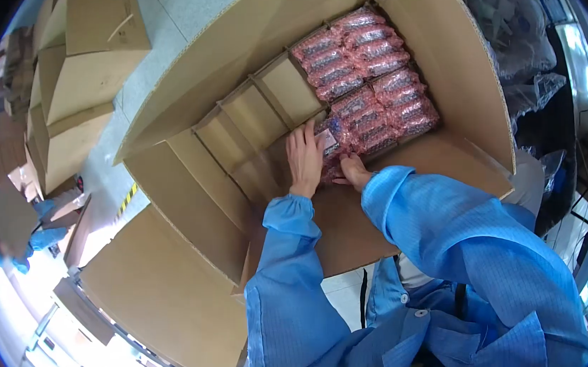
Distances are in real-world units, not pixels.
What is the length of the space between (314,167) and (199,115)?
35.5 centimetres

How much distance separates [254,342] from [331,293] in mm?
1115

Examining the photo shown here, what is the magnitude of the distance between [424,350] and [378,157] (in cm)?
45.8

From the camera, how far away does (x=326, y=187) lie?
23.21 inches

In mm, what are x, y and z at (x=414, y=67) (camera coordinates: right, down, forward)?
(286, -282, 415)

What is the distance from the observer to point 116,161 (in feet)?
1.083

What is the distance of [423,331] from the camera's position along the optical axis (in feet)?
0.544

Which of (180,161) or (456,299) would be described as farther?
(180,161)

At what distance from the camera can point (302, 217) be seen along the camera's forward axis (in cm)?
40.3

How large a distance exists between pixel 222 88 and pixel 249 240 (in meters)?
0.407

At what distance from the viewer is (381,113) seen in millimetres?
470

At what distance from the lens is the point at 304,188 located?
0.434m

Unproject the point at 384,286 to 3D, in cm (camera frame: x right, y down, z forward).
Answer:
(20.5, 23.4, 42.8)

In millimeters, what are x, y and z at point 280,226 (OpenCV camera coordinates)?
(-24, 76, 381)

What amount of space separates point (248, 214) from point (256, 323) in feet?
1.316

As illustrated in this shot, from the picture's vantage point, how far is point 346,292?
3.639 feet

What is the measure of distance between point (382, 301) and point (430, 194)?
29.1cm

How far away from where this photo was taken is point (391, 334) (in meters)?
0.209

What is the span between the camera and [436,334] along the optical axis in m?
0.159
